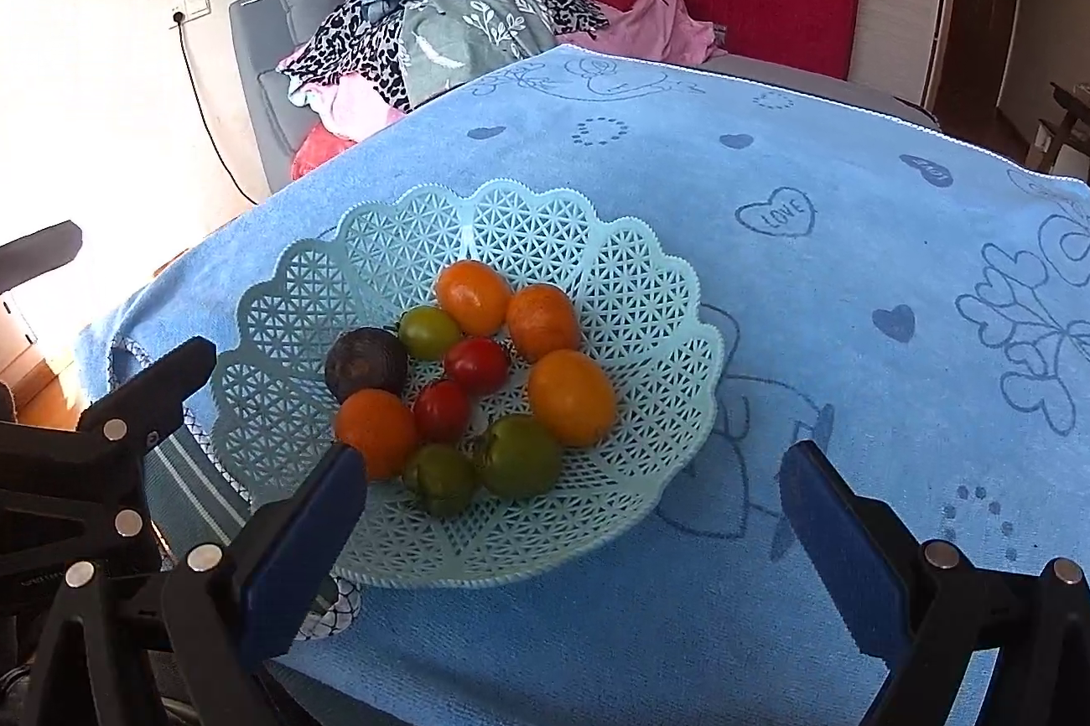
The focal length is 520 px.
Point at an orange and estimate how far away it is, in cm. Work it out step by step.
Position in the image: (572, 396)
Opposite edges: (537, 362), (607, 432)
Size in pixels = √((607 − 537)² + (432 − 362)²) = 99 px
Actual size ≈ 4.3 cm
Distance = focal length × actual size ÷ size in pixels = 520 × 4.3 ÷ 99 = 22.6 cm
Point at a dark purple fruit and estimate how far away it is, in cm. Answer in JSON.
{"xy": [366, 357], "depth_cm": 22.4}
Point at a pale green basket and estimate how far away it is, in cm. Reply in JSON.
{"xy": [637, 297], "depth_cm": 25.1}
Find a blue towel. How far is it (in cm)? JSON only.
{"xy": [921, 304], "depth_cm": 28.1}
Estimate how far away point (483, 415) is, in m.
0.233
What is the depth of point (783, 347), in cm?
26.3
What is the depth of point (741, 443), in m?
0.221
